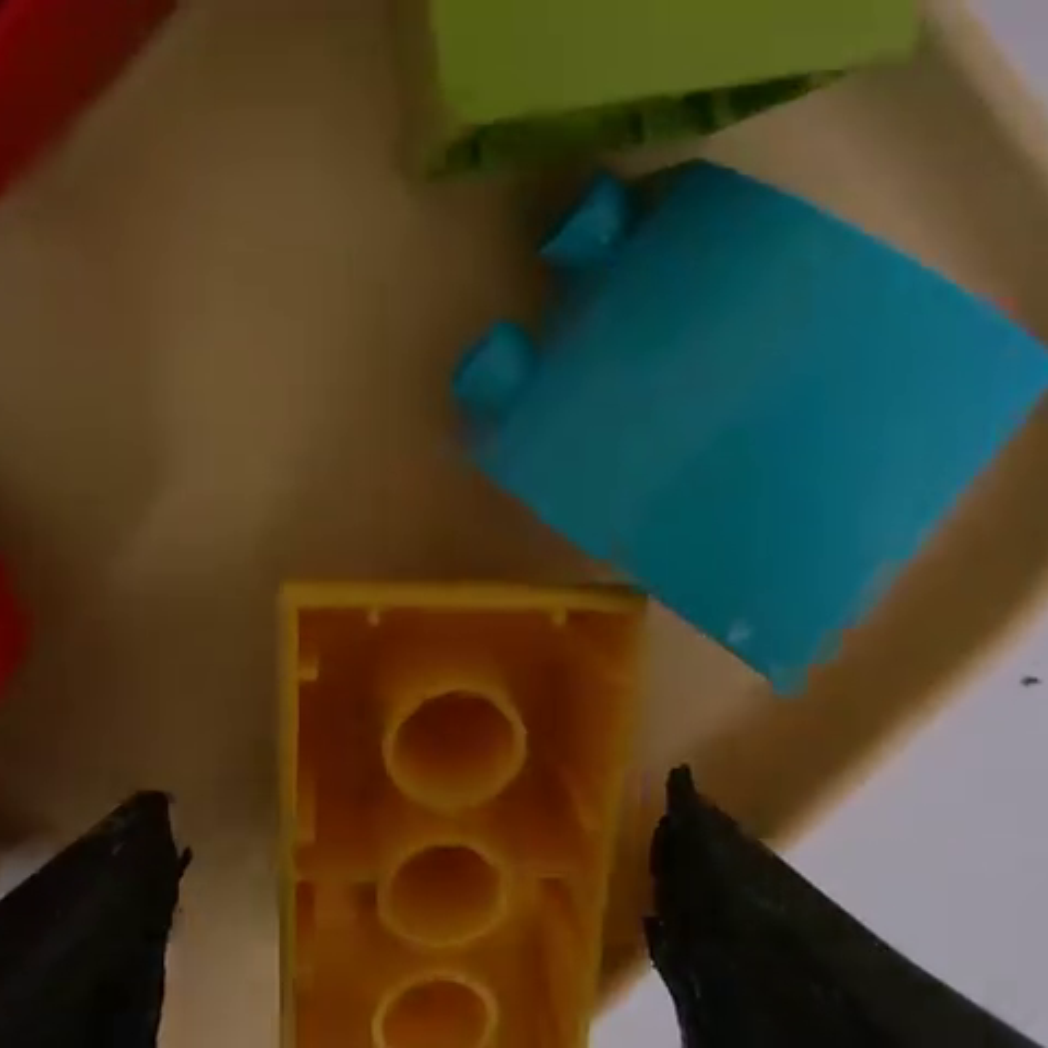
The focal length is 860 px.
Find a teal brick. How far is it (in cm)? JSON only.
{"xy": [771, 402], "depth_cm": 6.8}
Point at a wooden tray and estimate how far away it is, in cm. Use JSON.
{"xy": [193, 282], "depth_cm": 8.7}
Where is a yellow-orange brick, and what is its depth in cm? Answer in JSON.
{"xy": [442, 830], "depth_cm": 8.1}
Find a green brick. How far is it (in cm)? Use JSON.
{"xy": [651, 55], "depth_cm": 5.6}
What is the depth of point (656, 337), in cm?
7.1
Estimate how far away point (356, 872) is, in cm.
8.2
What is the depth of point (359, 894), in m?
0.087
